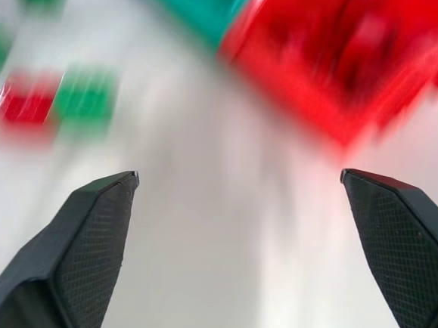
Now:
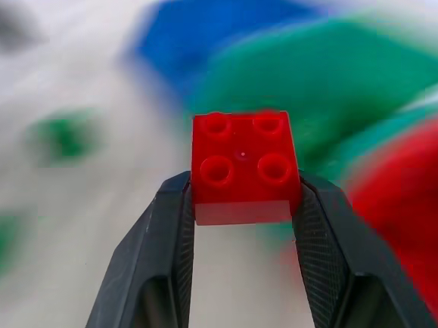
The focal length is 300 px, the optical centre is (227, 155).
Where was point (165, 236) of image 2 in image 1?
on the gripper
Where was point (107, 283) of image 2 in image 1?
on the gripper
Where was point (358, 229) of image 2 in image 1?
on the gripper
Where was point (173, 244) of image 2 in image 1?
on the gripper
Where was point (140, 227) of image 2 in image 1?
on the gripper
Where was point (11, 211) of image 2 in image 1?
out of view
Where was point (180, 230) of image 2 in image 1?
on the gripper
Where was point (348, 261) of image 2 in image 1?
on the gripper
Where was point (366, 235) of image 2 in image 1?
on the gripper
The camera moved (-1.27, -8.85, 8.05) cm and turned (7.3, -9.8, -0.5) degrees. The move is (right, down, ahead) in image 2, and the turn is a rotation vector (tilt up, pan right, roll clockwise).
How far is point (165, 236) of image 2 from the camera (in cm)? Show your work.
In image 1: it moves with the camera, so can't triangulate
Estimated depth: about 6.3 cm
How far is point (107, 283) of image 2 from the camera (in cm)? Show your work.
In image 1: it moves with the camera, so can't triangulate
Estimated depth: about 5.8 cm
